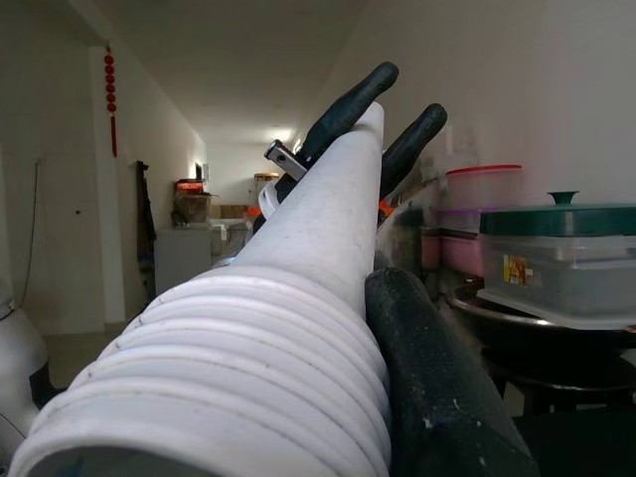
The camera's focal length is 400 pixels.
**Question:** which one closer to camera, the point at [349, 232] or the point at [283, 403]?
**Answer:** point at [283, 403]

**Question:** From where the camera sits, does the point at [309, 398] lie nearer than the point at [475, 191]?
**Answer:** yep

**Question:** The point at [492, 213] and the point at [314, 394]: which one is nearer to the camera?
**Answer:** point at [314, 394]

